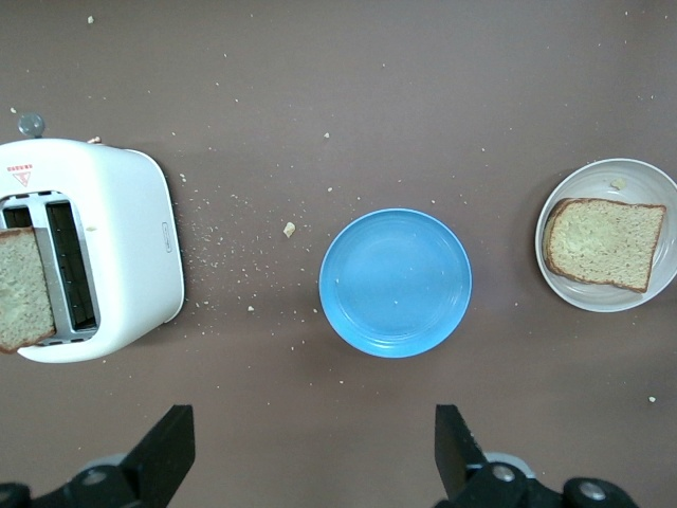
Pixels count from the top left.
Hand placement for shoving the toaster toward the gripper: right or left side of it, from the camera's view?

left

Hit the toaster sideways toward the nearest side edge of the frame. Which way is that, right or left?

left

